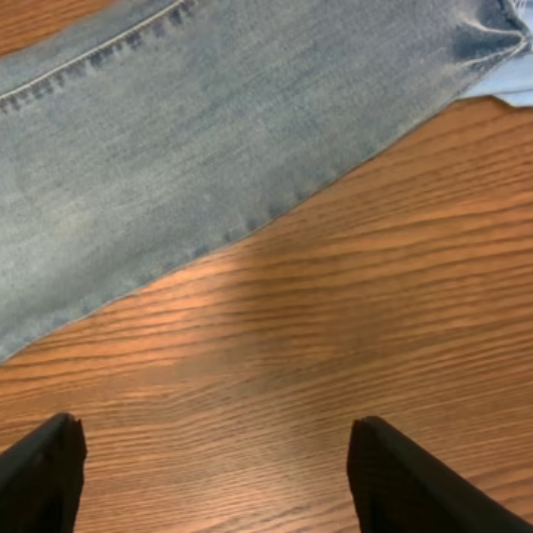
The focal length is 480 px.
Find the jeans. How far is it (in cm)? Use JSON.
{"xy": [119, 148], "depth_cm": 29.2}
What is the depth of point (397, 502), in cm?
7.2
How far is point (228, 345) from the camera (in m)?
0.299
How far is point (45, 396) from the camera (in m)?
0.313
